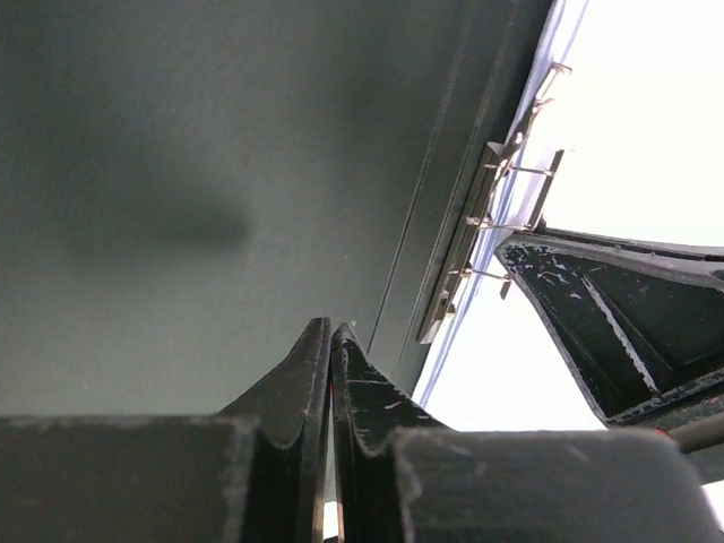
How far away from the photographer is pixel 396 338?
23.3cm

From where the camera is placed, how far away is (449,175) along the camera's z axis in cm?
20.2

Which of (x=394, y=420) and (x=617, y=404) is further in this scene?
(x=617, y=404)

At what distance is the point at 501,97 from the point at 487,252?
0.222 ft

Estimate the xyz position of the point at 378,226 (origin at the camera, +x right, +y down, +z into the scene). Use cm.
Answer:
(0.6, -1.7, 18.7)

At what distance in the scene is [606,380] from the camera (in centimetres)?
19.3

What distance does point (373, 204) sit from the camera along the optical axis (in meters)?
0.18

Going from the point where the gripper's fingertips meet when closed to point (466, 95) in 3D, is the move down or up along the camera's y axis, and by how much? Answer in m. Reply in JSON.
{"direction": "up", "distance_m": 0.085}

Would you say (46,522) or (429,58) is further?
(429,58)

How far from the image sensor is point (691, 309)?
0.559 ft

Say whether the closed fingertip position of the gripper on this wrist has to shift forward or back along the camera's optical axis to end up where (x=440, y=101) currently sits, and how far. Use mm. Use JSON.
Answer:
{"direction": "forward", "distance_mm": 28}

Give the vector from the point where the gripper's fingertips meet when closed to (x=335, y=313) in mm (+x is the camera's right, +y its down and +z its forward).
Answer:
(-1, -2, 52)

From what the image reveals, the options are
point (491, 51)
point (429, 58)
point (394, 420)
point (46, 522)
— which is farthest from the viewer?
point (491, 51)

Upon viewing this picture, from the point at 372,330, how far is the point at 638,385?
0.343 feet

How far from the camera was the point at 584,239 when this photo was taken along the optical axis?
7.83 inches

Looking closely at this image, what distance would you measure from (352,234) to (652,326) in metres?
0.11

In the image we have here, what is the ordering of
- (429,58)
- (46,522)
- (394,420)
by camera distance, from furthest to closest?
1. (429,58)
2. (394,420)
3. (46,522)

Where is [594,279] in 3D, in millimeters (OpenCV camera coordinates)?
(88, 3, 192)

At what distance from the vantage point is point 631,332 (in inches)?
7.26

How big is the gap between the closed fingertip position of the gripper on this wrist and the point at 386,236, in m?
0.06

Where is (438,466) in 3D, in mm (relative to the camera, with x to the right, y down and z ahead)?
(5, 13, 32)

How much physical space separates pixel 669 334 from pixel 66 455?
19.4 cm

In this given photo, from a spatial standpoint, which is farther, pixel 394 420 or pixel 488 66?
pixel 488 66

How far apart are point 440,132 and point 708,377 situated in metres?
0.12

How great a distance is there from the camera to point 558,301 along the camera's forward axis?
20.4 cm

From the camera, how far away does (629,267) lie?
17.8 cm

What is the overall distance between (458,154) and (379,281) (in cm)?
6.1
